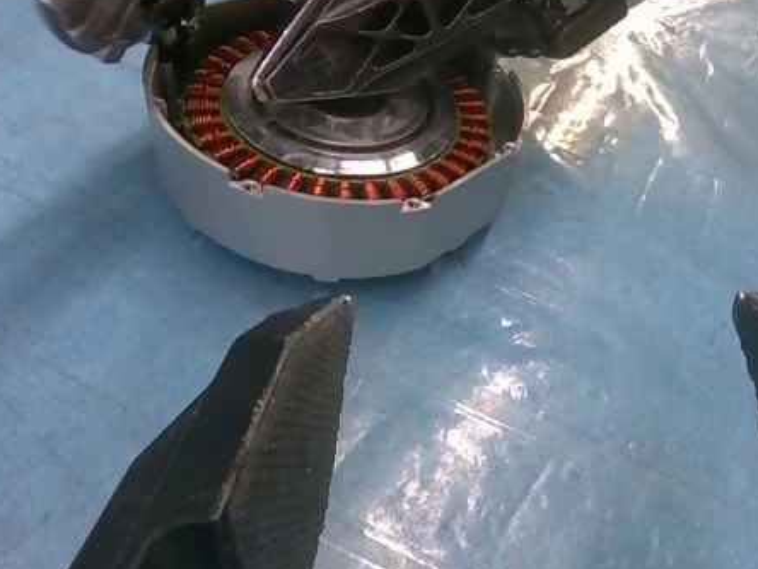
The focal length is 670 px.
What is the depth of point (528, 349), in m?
0.161
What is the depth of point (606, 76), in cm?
25.6
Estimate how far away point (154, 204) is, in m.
0.167
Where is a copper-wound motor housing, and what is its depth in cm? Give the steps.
Position in the image: (359, 214)
Edge pixels: (146, 90), (501, 195)
Apparent size = sqrt((501 - 146)^2 + (195 - 90)^2) = 370 px
Real size: about 8.3 cm
Distance = focal length * real size / apparent size = 670 * 8.3 / 370 = 15.0 cm
